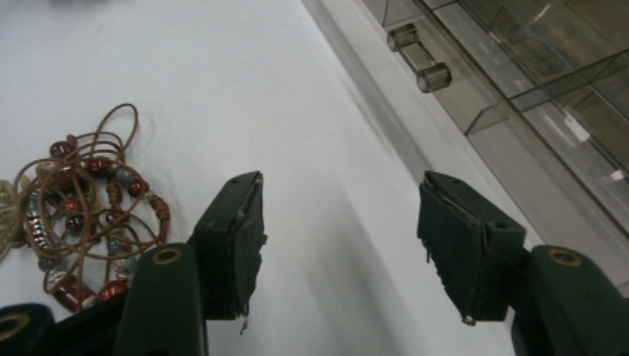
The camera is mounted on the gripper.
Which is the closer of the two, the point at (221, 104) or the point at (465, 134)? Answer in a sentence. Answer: Between the point at (221, 104) and the point at (465, 134), the lens is nearest to the point at (465, 134).
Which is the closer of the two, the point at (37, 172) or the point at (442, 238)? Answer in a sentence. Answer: Between the point at (37, 172) and the point at (442, 238), the lens is nearest to the point at (442, 238).
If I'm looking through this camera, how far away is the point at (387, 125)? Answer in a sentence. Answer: From the viewpoint of this photo, the point at (387, 125) is 0.170 m away.
